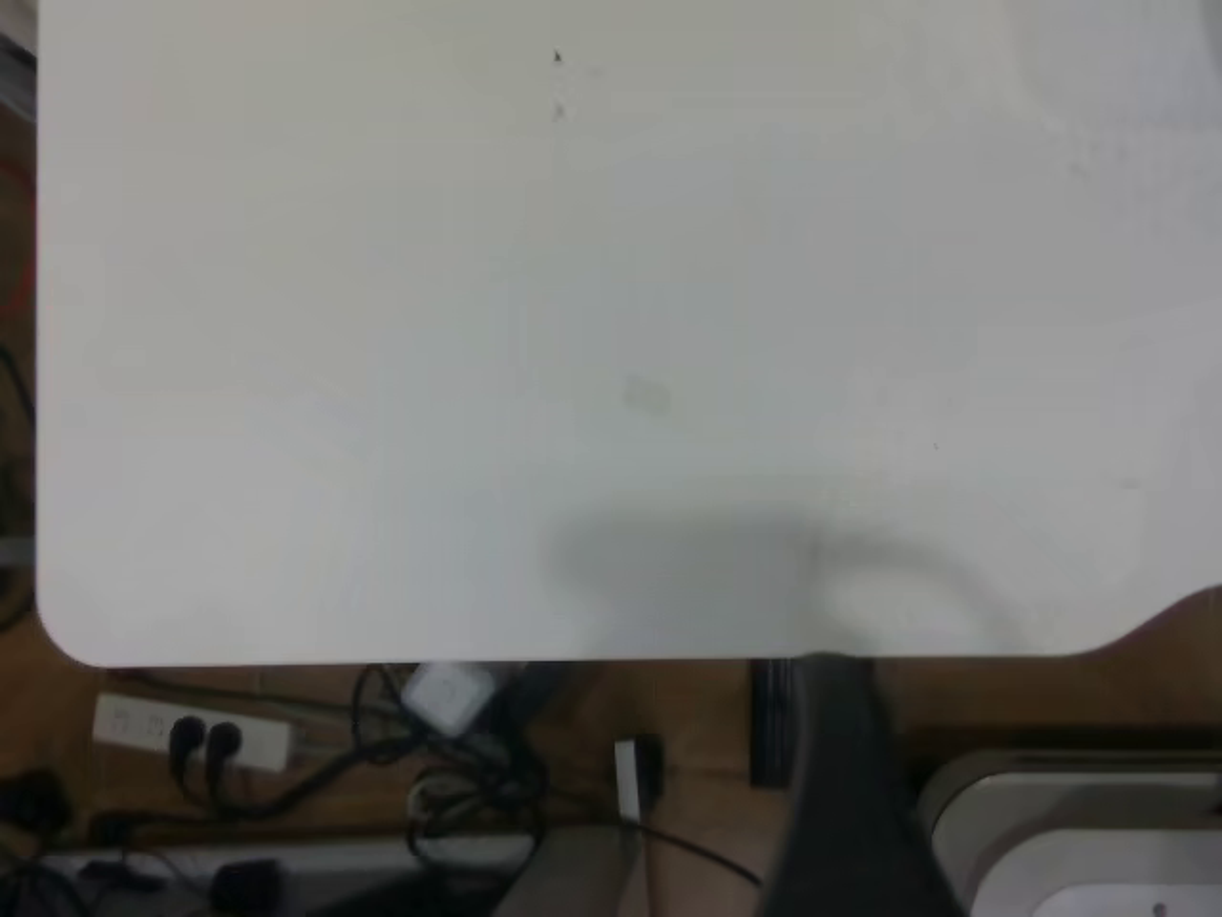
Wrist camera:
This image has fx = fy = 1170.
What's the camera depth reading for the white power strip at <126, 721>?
134 centimeters
